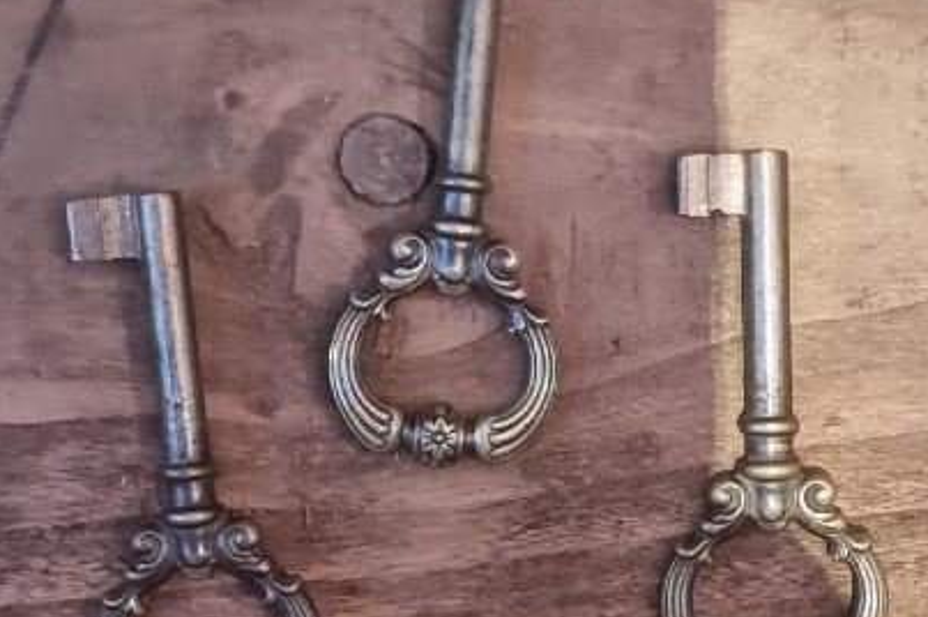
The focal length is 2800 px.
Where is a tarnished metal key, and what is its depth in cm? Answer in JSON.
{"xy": [461, 219], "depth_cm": 35.9}
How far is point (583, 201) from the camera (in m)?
0.37
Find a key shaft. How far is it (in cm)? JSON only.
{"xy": [756, 286], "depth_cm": 36.3}
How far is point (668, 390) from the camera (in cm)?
37.0
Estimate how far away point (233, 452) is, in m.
0.37
